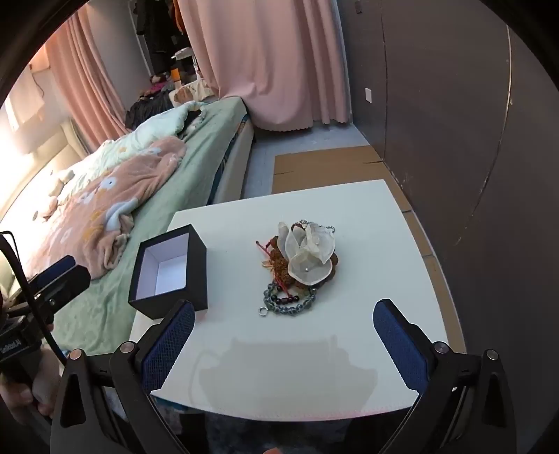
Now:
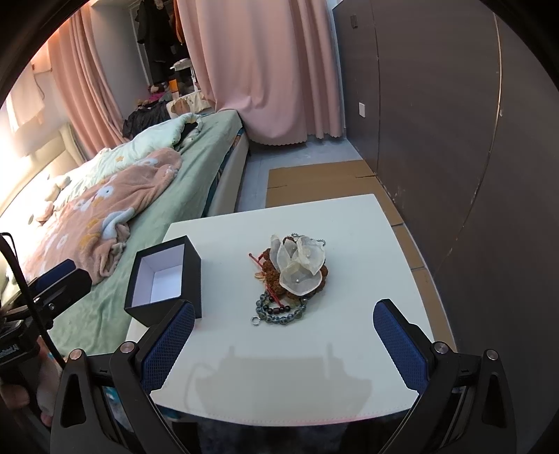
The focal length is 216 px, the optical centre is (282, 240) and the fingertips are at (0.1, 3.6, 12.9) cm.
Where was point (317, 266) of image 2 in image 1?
[327, 254]
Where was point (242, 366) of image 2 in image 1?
[248, 358]
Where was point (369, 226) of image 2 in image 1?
[379, 212]
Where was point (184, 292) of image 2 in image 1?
[188, 283]
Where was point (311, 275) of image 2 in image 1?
[320, 264]
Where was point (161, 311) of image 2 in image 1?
[165, 304]
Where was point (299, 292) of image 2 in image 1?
[308, 281]
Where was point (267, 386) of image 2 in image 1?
[273, 378]
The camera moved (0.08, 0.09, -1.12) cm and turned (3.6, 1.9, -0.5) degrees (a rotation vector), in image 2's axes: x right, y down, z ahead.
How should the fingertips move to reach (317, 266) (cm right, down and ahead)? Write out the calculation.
Same point in image 1: (327, 254)
Lens distortion: small
Corrected for the turn = (327, 254) rotated by (-3.6, -1.9, 0.5) degrees = (320, 268)
Parallax in x = 320 - 317 = 3 px, too small to triangulate
Estimated depth ≈ 26.3 cm
Right of the camera = (x - centre x) × depth / focal length = (317 - 282) × 26.3 / 216 = 4.3 cm
Down from the camera = (y - centre y) × depth / focal length = (266 - 240) × 26.3 / 216 = 3.2 cm
From the fingertips = (right, down, depth) - fingertips = (4.3, 3.2, 26.3) - (0.1, 3.6, 12.9) = (4.2, -0.4, 13.4) cm
Is that point where the fingertips would close? no
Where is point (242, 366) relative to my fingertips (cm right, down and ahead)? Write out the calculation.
Same point in image 1: (248, 358)
Lens distortion: too large to triangulate
Estimated depth ≈ 22.5 cm
Right of the camera ≈ -4.9 cm
Down from the camera ≈ 15.1 cm
From the fingertips = (right, down, depth) - fingertips = (-4.9, 15.1, 22.5) - (0.1, 3.6, 12.9) = (-5.0, 11.5, 9.6) cm
Is that point where the fingertips would close? no
